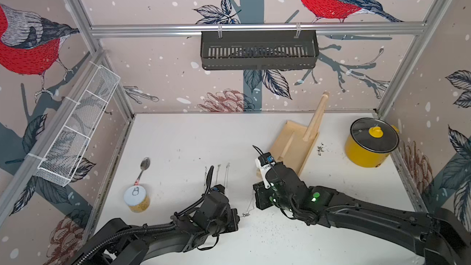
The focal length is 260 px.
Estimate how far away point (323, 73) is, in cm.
111.5
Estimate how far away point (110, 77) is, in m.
0.940
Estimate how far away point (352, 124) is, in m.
1.019
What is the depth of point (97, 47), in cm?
97.0
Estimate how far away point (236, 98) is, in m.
1.215
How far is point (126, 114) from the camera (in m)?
1.241
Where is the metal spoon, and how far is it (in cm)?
(145, 163), 103.7 cm
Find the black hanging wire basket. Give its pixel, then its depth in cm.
(240, 49), 107.6 cm
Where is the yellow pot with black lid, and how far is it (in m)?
(371, 141), 0.969 m
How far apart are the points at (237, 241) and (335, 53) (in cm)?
79.1
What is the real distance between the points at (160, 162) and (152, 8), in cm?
56.7
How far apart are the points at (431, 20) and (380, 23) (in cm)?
16.3
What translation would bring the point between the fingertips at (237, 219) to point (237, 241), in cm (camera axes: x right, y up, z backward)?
0.0, -6.3, 3.1
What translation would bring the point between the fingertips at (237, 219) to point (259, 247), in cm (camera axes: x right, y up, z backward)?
7.2, -7.7, 4.5
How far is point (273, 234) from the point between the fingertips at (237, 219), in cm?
12.7
